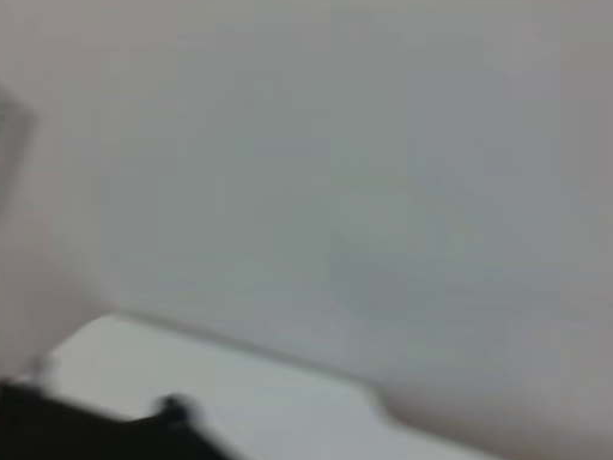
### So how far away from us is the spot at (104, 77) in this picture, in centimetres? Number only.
50.4

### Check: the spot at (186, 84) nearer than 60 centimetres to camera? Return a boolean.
true

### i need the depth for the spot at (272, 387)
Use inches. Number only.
23.3

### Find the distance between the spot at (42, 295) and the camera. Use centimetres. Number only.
82.9

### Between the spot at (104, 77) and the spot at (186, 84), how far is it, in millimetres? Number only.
77

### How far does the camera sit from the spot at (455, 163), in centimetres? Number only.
36.9

